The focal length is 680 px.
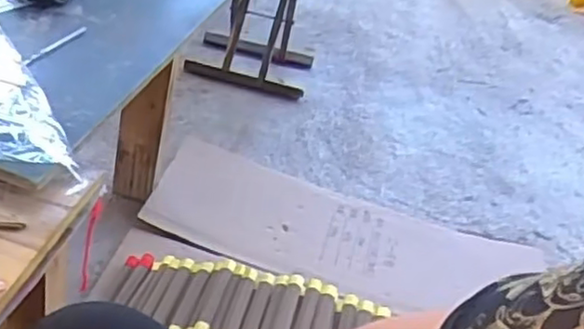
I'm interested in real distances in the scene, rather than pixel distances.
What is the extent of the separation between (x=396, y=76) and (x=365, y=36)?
0.679 ft

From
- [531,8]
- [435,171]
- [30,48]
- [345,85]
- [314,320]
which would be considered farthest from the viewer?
[531,8]

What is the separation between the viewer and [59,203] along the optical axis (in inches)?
23.67

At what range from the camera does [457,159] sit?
1.620 meters

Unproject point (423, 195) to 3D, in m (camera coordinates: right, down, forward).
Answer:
(0.259, 0.066, 1.485)

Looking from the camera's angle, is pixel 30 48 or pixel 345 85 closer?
pixel 30 48

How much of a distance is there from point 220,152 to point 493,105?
79.8 centimetres

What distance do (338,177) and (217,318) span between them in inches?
21.83

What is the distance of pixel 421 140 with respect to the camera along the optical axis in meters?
1.649

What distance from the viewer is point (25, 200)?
0.576m

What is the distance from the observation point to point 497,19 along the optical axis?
234.6 cm

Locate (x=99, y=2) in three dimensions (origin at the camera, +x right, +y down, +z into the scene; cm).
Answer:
(-26.1, -22.1, 90.4)

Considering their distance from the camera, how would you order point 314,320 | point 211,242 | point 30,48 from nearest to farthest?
point 30,48
point 314,320
point 211,242

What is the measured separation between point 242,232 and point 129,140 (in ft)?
0.867

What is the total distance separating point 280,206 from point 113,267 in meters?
0.358

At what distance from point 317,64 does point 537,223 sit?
2.161ft

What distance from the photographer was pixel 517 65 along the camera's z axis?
2115 mm

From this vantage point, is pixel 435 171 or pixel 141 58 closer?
pixel 141 58

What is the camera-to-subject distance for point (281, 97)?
1644mm

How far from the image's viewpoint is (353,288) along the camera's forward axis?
1.219 meters

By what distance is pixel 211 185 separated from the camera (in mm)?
1316

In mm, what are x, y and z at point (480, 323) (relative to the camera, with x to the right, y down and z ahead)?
(73, 64, 294)

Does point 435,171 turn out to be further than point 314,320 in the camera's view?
Yes
